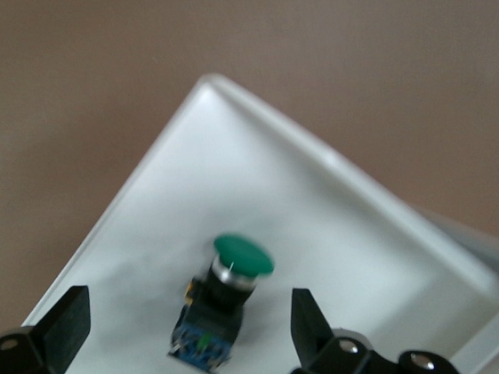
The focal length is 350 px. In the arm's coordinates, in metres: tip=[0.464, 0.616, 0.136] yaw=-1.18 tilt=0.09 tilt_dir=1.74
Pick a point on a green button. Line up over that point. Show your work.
Green button: pixel (243, 256)
Going straight down, the gripper lands at: (214, 230)
Offset right in the image ≈ 0.023 m
Offset up in the image ≈ -0.012 m
Image right, in the arm's axes = (cos(yaw), sin(yaw)) = (cos(-1.18), sin(-1.18)) = (0.381, -0.925)
Image up, in the arm's axes = (-sin(yaw), cos(yaw)) = (0.925, 0.381)
Move = offset right · image right + offset up · image up = 0.023 · (0.381, -0.925) + (-0.012) · (0.925, 0.381) = (-0.002, -0.026) m
Goal = tip + move = (0.464, 0.616) + (-0.002, -0.026) = (0.462, 0.590) m
Length of the move = √((-0.002)² + (-0.026)²) = 0.026 m
Lined up already (within 0.02 m)? 0.026 ≥ 0.02, so no
